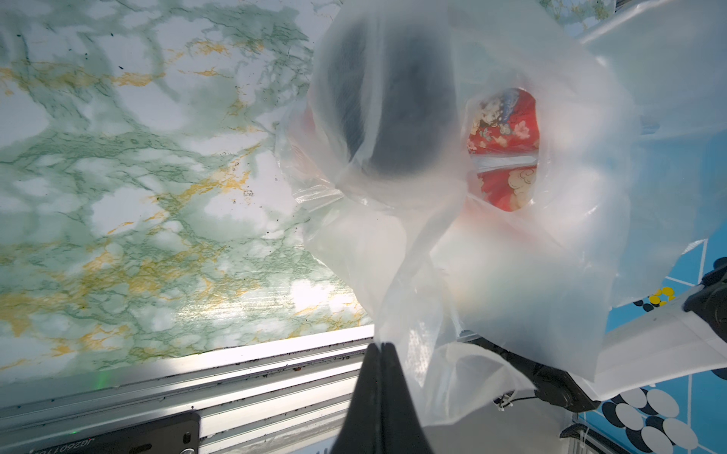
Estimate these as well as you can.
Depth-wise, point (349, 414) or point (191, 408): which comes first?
point (349, 414)
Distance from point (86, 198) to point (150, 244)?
5.6 cm
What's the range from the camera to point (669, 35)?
19.0 cm
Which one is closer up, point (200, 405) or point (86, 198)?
point (86, 198)
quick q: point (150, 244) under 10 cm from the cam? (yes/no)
no
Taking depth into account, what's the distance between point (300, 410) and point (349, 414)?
32.9 cm
